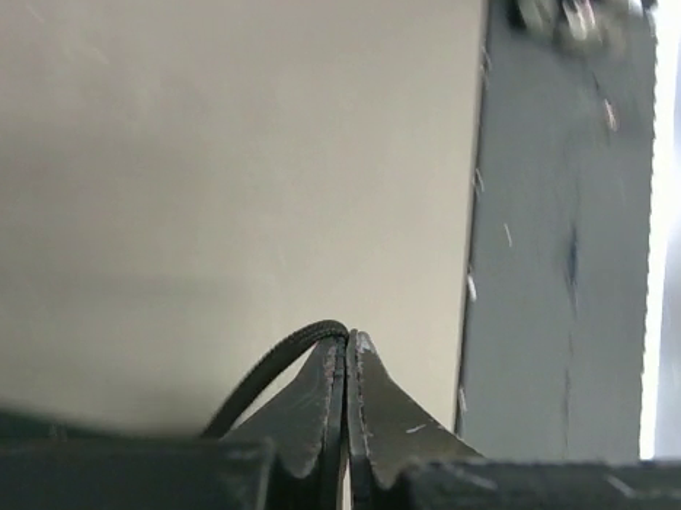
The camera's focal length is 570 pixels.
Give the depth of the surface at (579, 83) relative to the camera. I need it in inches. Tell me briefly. The estimated depth of the surface at (579, 83) from the camera is 12.0 inches.
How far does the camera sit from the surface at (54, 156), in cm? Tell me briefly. The surface at (54, 156) is at a depth of 20.5 centimetres.
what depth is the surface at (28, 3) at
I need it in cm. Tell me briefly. The distance from the camera to the surface at (28, 3) is 20.5 centimetres.
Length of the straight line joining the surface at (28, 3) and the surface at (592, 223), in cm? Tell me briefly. Measured in 3D, the distance from the surface at (28, 3) to the surface at (592, 223) is 27.4 centimetres.
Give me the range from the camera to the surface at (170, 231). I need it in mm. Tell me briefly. The range from the camera to the surface at (170, 231) is 220 millimetres.
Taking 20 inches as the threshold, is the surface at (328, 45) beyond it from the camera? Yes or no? No
